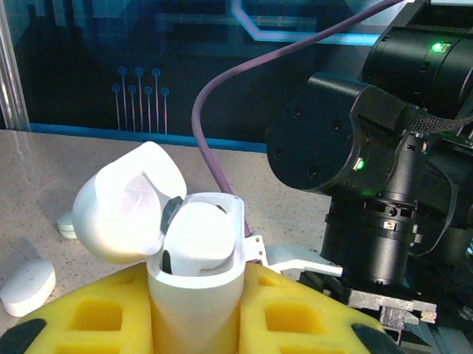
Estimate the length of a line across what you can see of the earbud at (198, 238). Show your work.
True span ≈ 1.5 cm
Endpoints: (165, 238), (234, 238)
Span in the image = 234 - 165 = 69 px
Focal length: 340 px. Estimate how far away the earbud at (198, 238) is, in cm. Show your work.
Depth = focal length · true span / span in the image = 340 · 1.5 / 69 = 7.4 cm
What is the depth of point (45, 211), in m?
0.488
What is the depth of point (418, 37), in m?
0.226
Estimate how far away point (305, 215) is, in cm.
48.1
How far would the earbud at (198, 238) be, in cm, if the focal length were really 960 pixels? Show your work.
Depth = focal length · true span / span in the image = 960 · 1.5 / 69 = 20.9 cm
